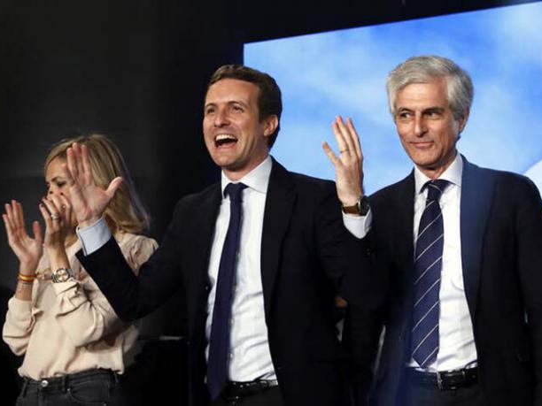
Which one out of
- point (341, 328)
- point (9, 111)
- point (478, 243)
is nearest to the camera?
point (478, 243)

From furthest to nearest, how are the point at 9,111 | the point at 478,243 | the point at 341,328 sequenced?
the point at 9,111, the point at 341,328, the point at 478,243

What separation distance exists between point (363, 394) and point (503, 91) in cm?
173

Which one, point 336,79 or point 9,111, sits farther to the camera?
point 9,111

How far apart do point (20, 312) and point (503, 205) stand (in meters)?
1.88

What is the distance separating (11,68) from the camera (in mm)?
8467

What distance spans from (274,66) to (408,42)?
2.22 feet

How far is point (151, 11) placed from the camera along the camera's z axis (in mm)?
8012

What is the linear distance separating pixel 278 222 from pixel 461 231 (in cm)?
51

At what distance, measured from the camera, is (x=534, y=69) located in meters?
6.33

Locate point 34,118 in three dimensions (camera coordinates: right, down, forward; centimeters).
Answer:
(-113, -40, 835)

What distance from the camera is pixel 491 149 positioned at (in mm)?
6456

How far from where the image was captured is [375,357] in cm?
498

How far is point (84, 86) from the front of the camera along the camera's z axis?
8166 mm

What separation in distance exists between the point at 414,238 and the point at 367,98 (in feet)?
6.38

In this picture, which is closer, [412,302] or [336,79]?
[412,302]

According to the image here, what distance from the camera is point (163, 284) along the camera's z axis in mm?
5248

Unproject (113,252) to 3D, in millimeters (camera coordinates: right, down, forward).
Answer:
(-448, 141, 5005)

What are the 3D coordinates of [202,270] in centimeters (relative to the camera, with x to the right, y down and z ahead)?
(-19, 19, 498)

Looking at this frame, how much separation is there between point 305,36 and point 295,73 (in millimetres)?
165

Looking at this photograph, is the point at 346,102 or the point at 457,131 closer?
the point at 457,131

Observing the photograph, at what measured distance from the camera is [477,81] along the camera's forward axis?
644 centimetres

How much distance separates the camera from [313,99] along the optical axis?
6.97m
